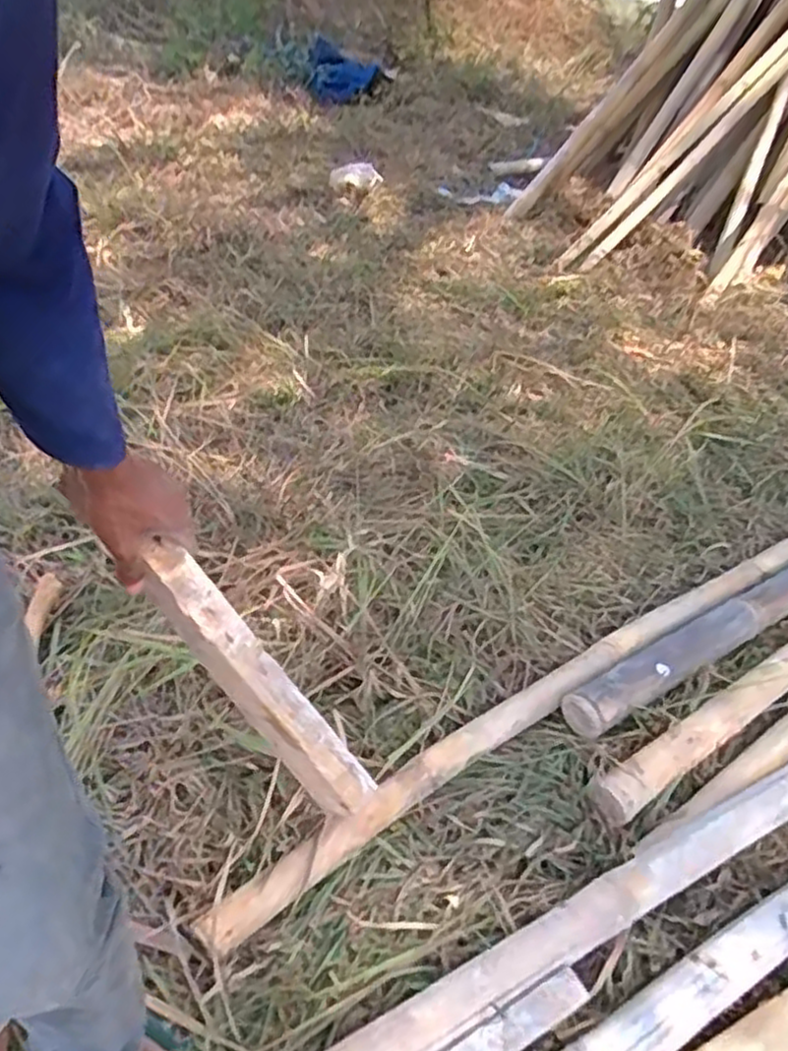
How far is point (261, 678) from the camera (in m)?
0.659
